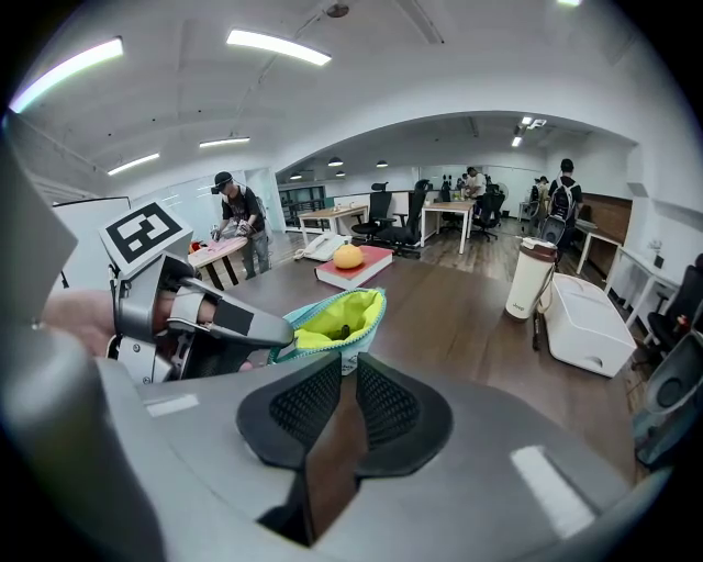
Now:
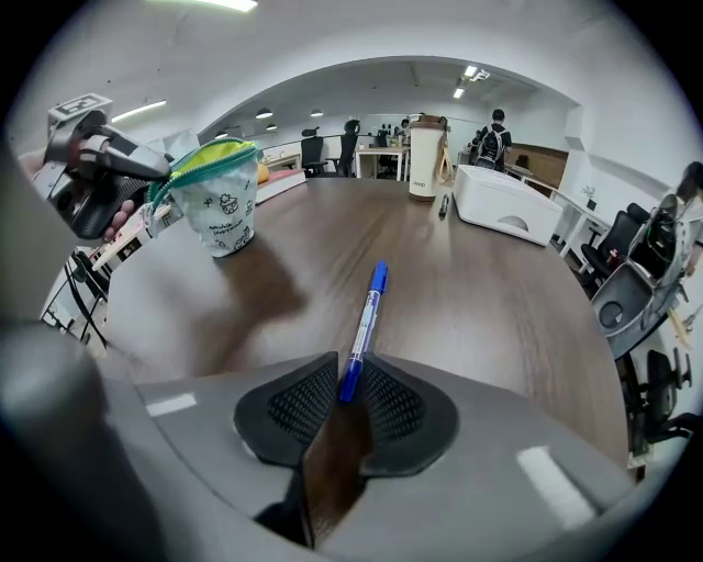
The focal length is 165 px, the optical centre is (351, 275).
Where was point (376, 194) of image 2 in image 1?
[473, 307]
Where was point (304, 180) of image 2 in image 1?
[389, 262]
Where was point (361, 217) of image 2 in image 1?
[468, 352]
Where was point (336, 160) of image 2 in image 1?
[403, 216]
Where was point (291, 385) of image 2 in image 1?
on the gripper
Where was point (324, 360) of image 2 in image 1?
on the gripper
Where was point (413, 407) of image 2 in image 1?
on the gripper
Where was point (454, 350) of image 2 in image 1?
out of view
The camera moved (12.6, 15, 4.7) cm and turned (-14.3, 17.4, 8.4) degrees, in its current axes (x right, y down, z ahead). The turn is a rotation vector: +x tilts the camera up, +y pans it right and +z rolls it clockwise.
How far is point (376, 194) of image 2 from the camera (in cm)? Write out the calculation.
Match in image 1: (473, 307)
Lens distortion: too large to triangulate
Depth ~ 40.0 cm
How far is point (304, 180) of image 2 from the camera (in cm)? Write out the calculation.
Match in image 1: (389, 262)
Lens distortion: too large to triangulate
Depth ~ 59.5 cm
